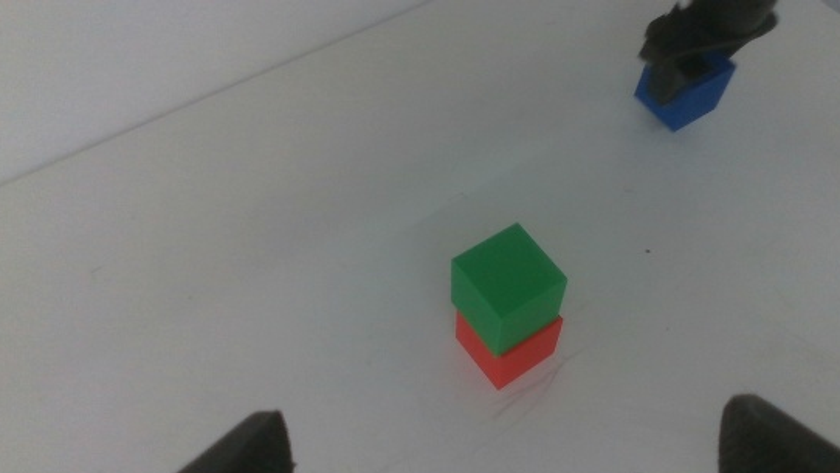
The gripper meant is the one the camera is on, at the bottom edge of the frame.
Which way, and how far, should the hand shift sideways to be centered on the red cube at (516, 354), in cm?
Maybe 1.5 cm right.
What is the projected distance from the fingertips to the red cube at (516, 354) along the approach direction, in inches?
11.8 in ahead.
